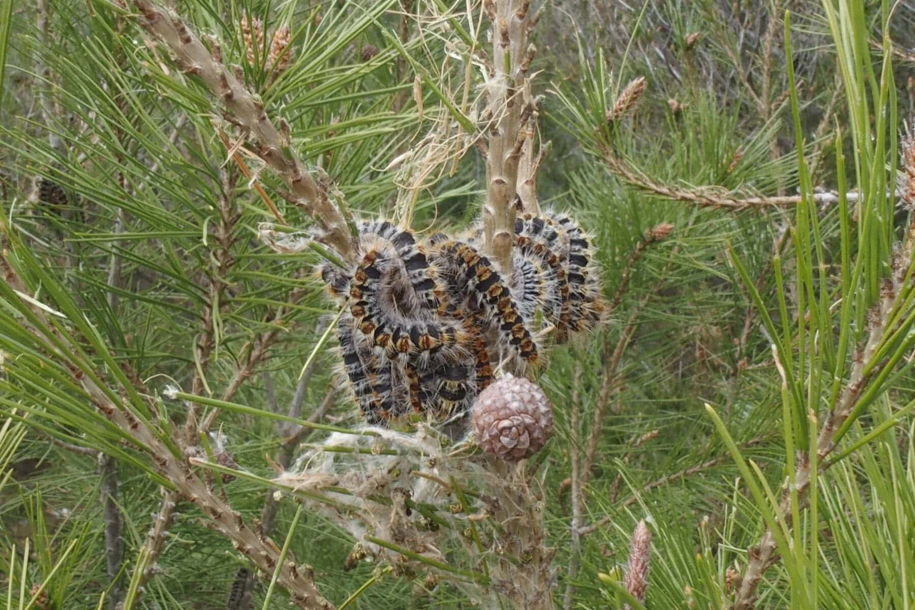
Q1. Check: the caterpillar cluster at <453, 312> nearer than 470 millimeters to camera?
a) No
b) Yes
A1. b) Yes

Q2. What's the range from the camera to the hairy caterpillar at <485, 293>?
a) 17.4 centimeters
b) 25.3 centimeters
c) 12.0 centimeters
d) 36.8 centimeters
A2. b) 25.3 centimeters

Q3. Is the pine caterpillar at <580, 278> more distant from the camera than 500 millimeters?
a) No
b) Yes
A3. a) No

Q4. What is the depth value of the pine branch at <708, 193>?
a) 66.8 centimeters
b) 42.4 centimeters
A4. b) 42.4 centimeters

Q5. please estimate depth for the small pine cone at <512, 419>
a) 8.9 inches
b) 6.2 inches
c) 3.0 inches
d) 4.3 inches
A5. a) 8.9 inches

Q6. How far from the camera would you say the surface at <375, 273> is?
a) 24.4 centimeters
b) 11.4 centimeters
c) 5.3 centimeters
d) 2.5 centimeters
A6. a) 24.4 centimeters

